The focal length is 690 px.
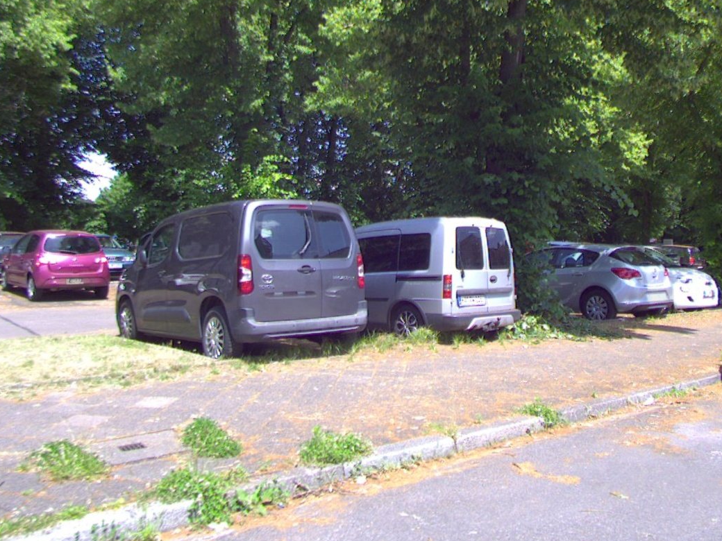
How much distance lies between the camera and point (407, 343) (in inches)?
345

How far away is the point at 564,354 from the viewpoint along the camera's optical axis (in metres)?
8.50

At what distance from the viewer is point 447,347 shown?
8.61 meters

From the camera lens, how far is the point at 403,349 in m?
8.32

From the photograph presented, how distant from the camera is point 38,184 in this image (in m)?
36.7

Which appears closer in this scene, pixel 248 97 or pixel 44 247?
pixel 44 247

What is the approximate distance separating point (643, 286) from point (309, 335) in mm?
6668

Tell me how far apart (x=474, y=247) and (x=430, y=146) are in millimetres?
1871

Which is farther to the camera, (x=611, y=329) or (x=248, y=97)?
(x=248, y=97)

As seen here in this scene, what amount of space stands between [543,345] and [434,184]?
12.8 ft

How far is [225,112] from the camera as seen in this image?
2092cm

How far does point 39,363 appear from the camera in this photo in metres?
6.92

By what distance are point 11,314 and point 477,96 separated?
891 centimetres

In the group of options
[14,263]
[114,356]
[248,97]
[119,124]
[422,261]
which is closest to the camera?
[114,356]

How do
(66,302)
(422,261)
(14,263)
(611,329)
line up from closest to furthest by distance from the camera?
(422,261), (611,329), (66,302), (14,263)

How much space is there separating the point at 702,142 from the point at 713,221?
2.51 m

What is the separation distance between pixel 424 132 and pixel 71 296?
29.1 ft

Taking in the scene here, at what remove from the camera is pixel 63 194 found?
38038 millimetres

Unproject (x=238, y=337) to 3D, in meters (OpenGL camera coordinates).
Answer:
(-1.29, -0.67, -7.34)

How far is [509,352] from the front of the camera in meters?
8.41

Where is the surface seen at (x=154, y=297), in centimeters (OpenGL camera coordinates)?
(-264, -33, -889)

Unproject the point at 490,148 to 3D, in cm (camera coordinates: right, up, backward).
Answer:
(212, 192, -1112)

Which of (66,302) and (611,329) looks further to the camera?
(66,302)
